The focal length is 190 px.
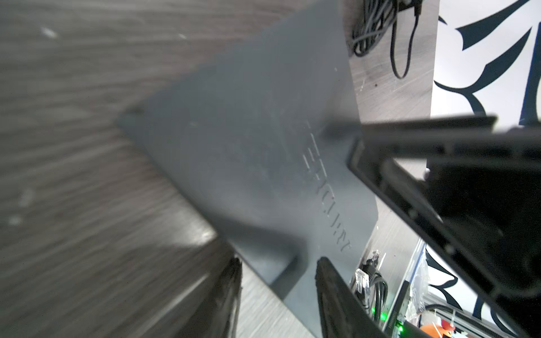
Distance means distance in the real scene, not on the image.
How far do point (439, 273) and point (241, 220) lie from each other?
789 millimetres

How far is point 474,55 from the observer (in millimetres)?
380

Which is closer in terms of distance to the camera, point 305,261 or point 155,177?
point 155,177

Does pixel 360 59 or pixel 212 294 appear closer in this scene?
pixel 212 294

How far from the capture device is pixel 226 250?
0.092m

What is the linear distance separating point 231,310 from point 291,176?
0.060m

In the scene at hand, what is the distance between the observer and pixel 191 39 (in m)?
0.071

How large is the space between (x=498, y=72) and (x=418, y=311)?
63.6cm

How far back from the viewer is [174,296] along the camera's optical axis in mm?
78

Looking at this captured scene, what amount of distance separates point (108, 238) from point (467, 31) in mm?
602

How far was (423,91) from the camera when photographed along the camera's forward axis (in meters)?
0.342

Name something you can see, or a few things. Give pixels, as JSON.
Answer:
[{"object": "switch", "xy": [248, 146]}]

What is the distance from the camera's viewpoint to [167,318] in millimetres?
77

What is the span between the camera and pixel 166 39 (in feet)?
0.214

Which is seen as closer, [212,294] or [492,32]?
[212,294]

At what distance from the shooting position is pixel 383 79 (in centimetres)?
20.3

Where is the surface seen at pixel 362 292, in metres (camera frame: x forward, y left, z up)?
(0.198, -0.089, -0.129)

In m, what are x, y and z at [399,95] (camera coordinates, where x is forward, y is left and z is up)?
(0.248, -0.161, 0.080)
